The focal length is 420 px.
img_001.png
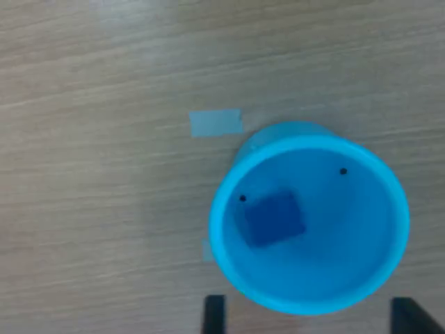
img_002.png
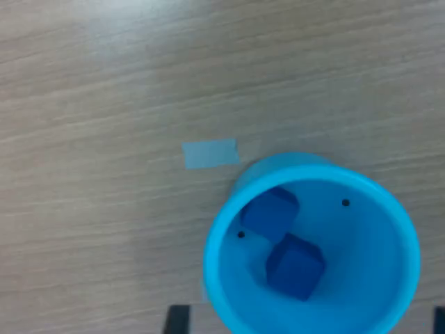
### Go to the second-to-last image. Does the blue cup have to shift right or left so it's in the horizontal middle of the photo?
left

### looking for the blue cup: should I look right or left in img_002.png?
right

